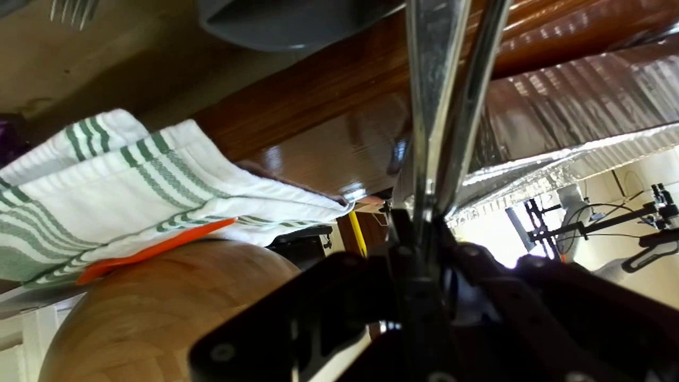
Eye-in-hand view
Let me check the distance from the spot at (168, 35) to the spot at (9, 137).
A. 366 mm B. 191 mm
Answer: B.
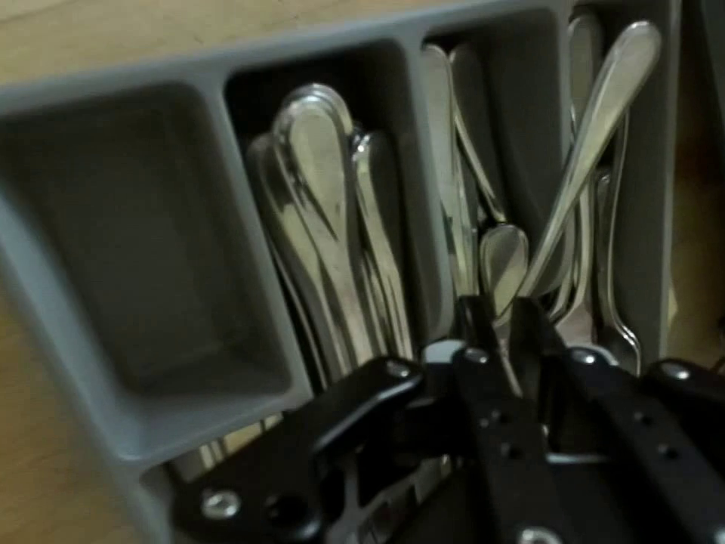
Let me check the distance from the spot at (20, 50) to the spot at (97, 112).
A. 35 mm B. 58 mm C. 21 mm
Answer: A.
